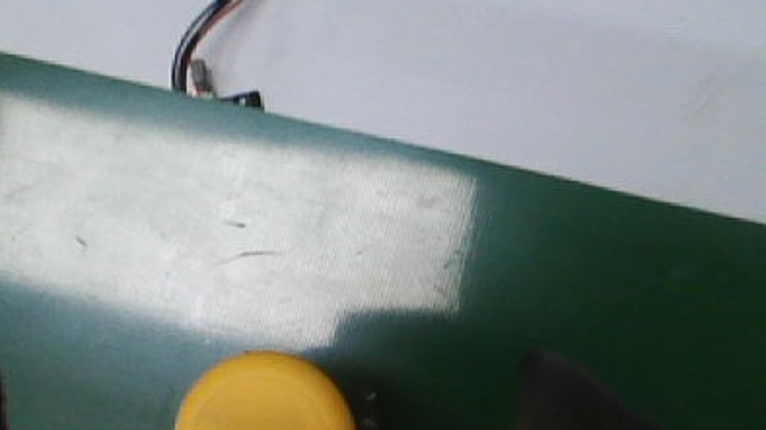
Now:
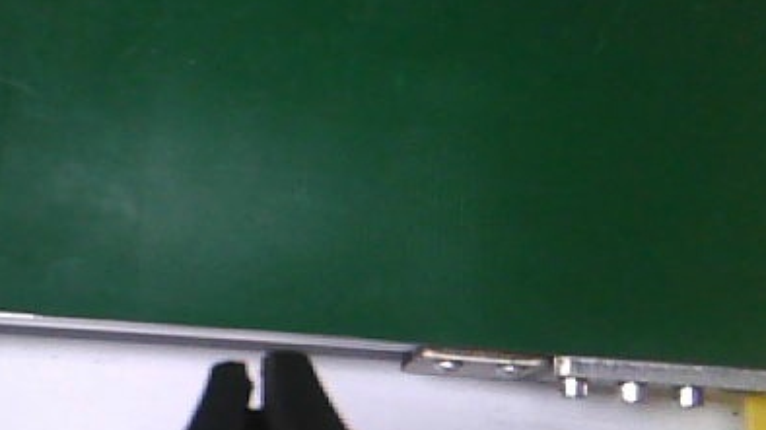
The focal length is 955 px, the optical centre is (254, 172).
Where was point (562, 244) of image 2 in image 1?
out of view
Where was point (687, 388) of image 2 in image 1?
out of view
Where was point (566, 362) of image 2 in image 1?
out of view
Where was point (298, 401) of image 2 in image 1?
on the gripper
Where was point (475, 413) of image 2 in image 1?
out of view
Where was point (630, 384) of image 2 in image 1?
out of view
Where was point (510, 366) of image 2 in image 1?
out of view
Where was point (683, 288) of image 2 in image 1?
out of view
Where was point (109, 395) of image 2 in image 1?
out of view
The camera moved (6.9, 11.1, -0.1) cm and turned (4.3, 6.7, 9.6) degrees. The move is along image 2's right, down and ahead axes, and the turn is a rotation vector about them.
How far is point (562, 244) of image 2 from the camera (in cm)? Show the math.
In image 1: out of view, so can't triangulate
Estimated depth ≈ 24.5 cm
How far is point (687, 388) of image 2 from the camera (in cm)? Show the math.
In image 1: out of view, so can't triangulate
Estimated depth ≈ 24.1 cm
